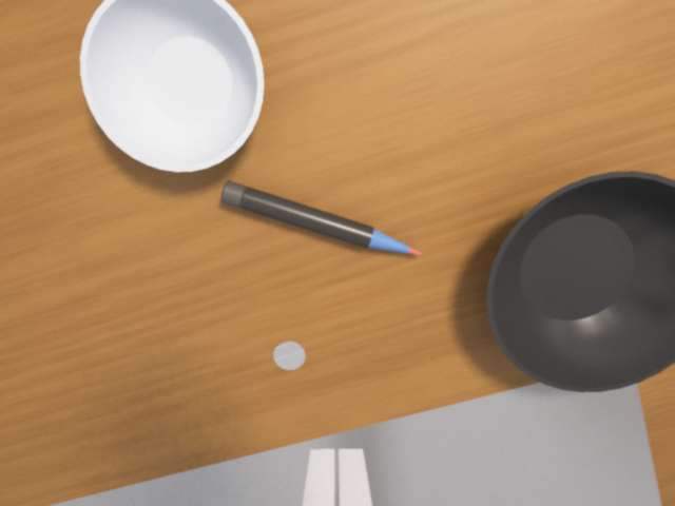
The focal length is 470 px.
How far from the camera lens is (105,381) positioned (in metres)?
0.32

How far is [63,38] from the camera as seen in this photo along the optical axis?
255 millimetres

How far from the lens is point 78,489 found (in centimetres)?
34.8

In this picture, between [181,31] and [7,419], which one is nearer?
[181,31]

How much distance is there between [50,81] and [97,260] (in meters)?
0.11

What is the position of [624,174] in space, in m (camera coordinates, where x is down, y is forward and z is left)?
(-0.040, 0.236, -0.145)

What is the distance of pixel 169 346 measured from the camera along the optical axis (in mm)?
311

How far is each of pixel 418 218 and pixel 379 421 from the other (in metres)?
0.15

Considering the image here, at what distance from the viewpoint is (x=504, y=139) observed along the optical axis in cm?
26.8

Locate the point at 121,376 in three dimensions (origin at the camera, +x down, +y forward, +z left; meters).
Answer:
(0.084, 0.319, 0.146)

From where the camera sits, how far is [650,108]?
26.2 cm

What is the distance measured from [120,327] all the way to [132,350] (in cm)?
1.8

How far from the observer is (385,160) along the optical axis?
273 mm

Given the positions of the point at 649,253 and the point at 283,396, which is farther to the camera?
the point at 283,396

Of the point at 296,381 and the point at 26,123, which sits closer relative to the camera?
the point at 26,123

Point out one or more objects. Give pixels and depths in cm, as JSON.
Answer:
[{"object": "bowl", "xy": [172, 80], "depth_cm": 25.7}, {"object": "coin", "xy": [289, 355], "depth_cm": 31.0}, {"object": "marker", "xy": [309, 218], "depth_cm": 27.0}]

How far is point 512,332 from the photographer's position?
0.918 feet

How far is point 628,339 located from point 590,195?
0.10 m
